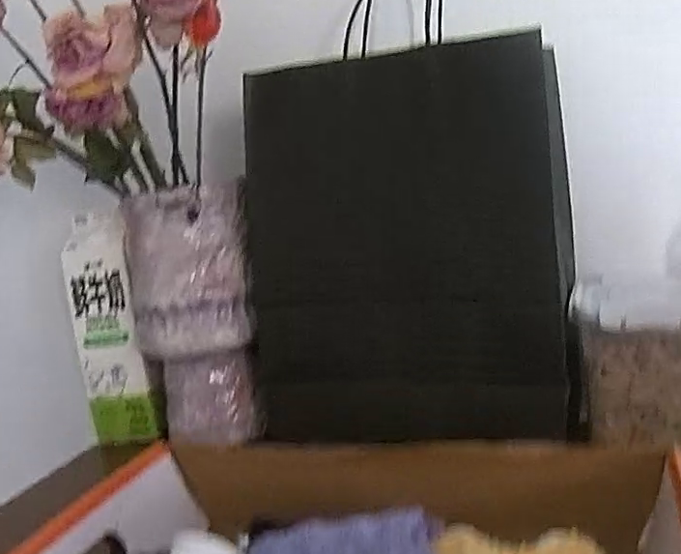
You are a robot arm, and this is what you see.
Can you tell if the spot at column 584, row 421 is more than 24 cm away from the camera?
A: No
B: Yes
B: Yes
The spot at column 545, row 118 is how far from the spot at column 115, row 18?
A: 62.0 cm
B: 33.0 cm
B: 33.0 cm
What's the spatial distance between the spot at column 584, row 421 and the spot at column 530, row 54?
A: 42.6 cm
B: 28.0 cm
B: 28.0 cm
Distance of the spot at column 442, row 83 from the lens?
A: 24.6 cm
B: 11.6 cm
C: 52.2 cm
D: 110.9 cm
C: 52.2 cm
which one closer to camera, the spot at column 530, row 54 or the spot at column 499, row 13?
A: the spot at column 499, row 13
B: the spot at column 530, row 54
B: the spot at column 530, row 54
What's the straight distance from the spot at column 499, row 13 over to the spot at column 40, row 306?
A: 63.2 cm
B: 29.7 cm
A: 63.2 cm
